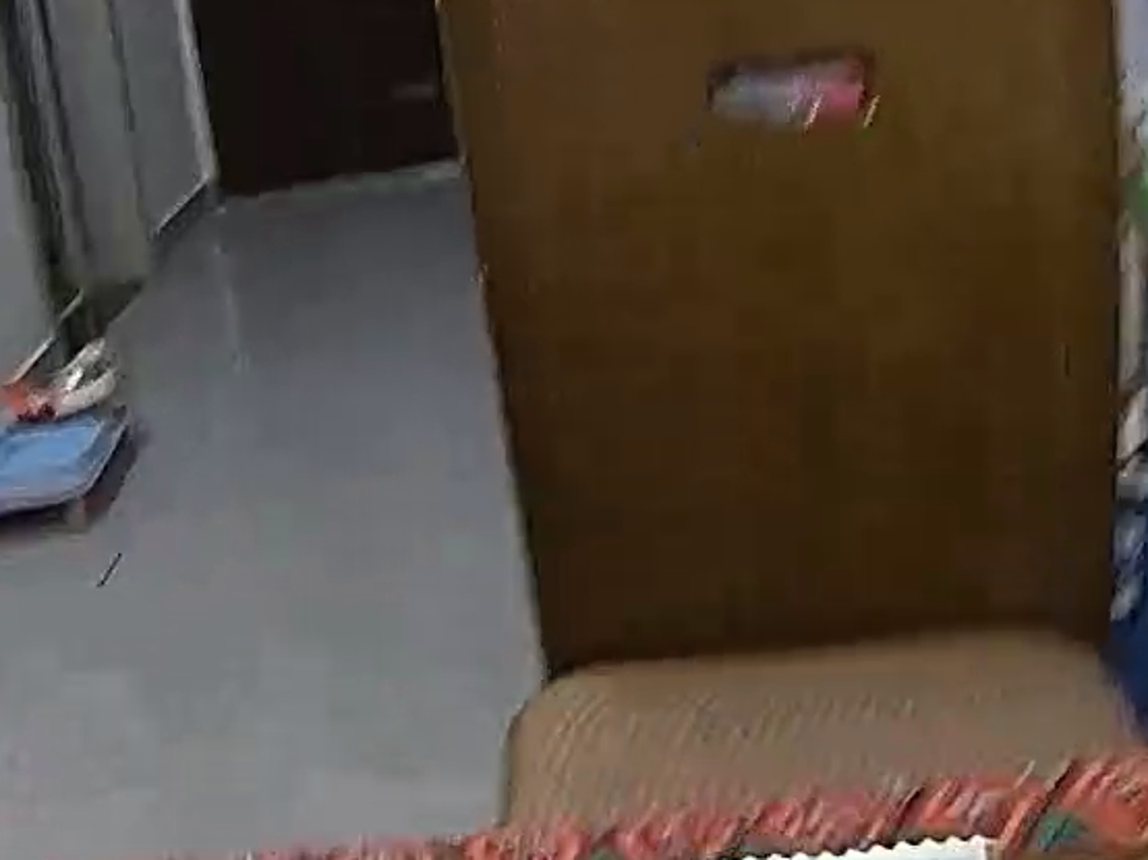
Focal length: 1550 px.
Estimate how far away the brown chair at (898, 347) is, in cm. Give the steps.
Physical size ≈ 36.1 cm
Opposite edges: (501, 380), (1116, 330)
Size in pixels = √((1116 - 501)² + (380 - 330)²) = 617 px
Distance from the camera = focal length · physical size / size in pixels = 1550 · 36.1 / 617 = 90.7 cm
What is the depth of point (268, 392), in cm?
278.8
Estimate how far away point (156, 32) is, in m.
3.714
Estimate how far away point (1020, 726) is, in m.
0.868
